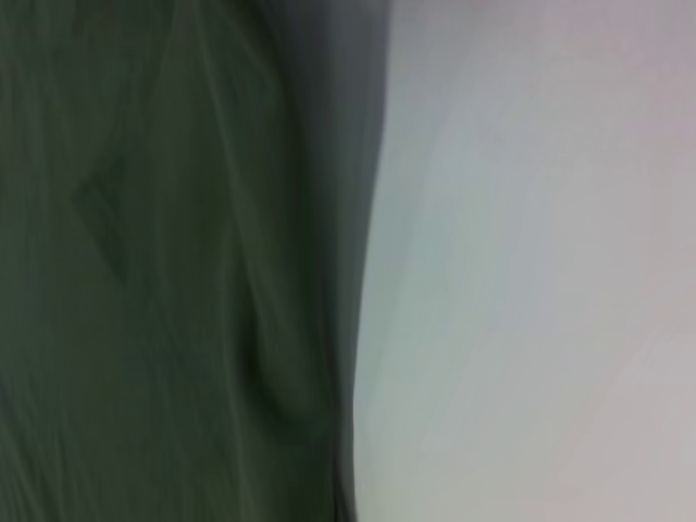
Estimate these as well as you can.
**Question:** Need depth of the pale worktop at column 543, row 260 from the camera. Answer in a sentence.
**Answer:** From the look of it, the pale worktop at column 543, row 260 is 16 centimeters from the camera.

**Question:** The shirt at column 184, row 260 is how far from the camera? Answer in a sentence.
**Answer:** The scene depth at the shirt at column 184, row 260 is 28 centimeters.

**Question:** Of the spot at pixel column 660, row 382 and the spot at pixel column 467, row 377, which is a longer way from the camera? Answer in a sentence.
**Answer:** Given the spot at pixel column 660, row 382 and the spot at pixel column 467, row 377, the farther one from the lens is the spot at pixel column 467, row 377.

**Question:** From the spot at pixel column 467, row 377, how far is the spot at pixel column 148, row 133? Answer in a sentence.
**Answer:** A straight line from the spot at pixel column 467, row 377 to the spot at pixel column 148, row 133 would be 18 centimeters long.

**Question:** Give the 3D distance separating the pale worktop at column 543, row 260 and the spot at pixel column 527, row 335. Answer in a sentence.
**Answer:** distance from the pale worktop at column 543, row 260 to the spot at pixel column 527, row 335 is roughly 2 centimeters

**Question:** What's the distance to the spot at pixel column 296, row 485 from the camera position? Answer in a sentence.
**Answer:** The spot at pixel column 296, row 485 sits 24 centimeters from the camera.

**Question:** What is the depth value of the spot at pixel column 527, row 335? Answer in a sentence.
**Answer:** The distance between the lens and the spot at pixel column 527, row 335 is 17 centimeters.

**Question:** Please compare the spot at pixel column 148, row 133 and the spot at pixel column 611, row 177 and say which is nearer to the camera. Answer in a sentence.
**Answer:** From the camera's viewpoint, the closer of the spot at pixel column 148, row 133 and the spot at pixel column 611, row 177 is the spot at pixel column 611, row 177.

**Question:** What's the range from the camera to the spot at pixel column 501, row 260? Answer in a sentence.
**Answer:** Relative to the camera, the spot at pixel column 501, row 260 sits at a depth of 17 centimeters.

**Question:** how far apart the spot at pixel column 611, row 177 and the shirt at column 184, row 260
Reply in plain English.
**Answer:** Straight-line distance, the spot at pixel column 611, row 177 to the shirt at column 184, row 260: 18 centimeters.

